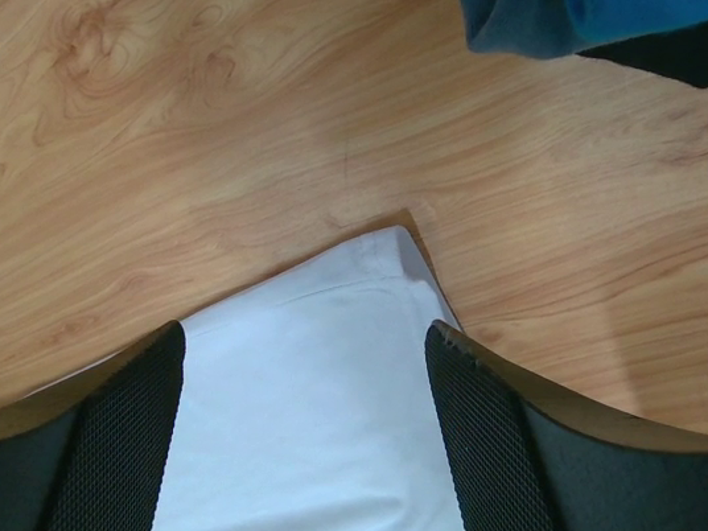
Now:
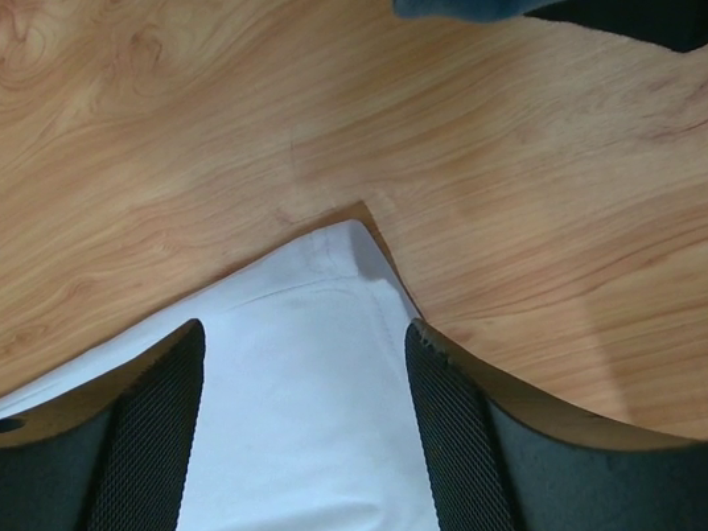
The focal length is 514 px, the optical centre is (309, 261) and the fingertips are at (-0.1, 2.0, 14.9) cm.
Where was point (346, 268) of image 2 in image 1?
[392, 269]
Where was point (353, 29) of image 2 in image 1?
[408, 57]
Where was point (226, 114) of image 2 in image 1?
[288, 126]
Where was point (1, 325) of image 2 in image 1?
[53, 315]
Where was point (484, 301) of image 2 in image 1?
[512, 304]
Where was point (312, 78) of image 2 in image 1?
[368, 98]
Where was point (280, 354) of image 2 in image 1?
[319, 351]
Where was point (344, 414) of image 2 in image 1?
[375, 410]
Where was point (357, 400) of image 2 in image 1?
[388, 397]
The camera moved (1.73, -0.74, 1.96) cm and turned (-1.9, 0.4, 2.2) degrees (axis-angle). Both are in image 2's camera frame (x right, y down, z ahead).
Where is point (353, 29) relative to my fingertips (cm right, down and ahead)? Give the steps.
In image 1: (408, 57)
Lens distortion: small
With the camera's turn undone = (408, 57) rotated by (1.9, -0.4, -2.2) degrees = (397, 34)
Parallax in x = 397 − 353 = 44 px
Pixels from centre = 397 − 309 = 88 px
Depth = (focal length × move right − pixels from centre × move ahead) / parallax = (514 × 1.73 − 88 × 1.96) / 44 = (889.22 − 172.48) / 44 = 716.74 / 44 = 16.3 cm
Right of the camera = (x − centre x) × depth / focal length = (353 − 309) × 16.3 / 514 = 1.4 cm
Down from the camera = (y − centre y) × depth / focal length = (29 − 261) × 16.3 / 514 = -7.4 cm
Offset = (right, down, depth) − fingertips = (1.4, -7.4, 16.3) − (-0.1, 2.0, 14.9) = (1.5, -9.4, 1.4) cm
Between the fingers? no
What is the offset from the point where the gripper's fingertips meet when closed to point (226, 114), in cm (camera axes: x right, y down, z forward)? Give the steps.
In image 1: (288, 126)
Lens distortion: small
With the camera's turn undone = (288, 126) rotated by (1.9, -0.4, -2.2) degrees = (279, 109)
Parallax in x = 279 − 226 = 53 px
Pixels from centre = 279 − 309 = -30 px
Depth = (focal length × move right − pixels from centre × move ahead) / parallax = (514 × 1.73 − (-30) × 1.96) / 53 = (889.22 − (-58.8)) / 53 = 948.02 / 53 = 17.9 cm
Right of the camera = (x − centre x) × depth / focal length = (226 − 309) × 17.9 / 514 = -2.9 cm
Down from the camera = (y − centre y) × depth / focal length = (114 − 261) × 17.9 / 514 = -5.1 cm
Offset = (right, down, depth) − fingertips = (-2.9, -5.1, 17.9) − (-0.1, 2.0, 14.9) = (-2.8, -7.1, 3.0) cm
Between the fingers? no
